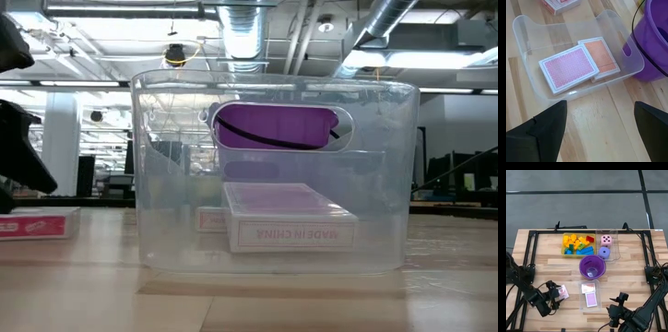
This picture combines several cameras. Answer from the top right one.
### does the orange-backed pack @ column 600, row 57 fall within 15 in of gripper tips
A) No
B) Yes
B) Yes

### How far forward along the approach axis does the pink-backed pack @ column 569, row 67 sit relative to the gripper's fingertips?
A) 10.0 in
B) 6.3 in
B) 6.3 in

### What lateral offset do the fingertips have to make up to be aligned with the pink-backed pack @ column 569, row 67?
A) right 1.7 in
B) left 1.7 in
B) left 1.7 in

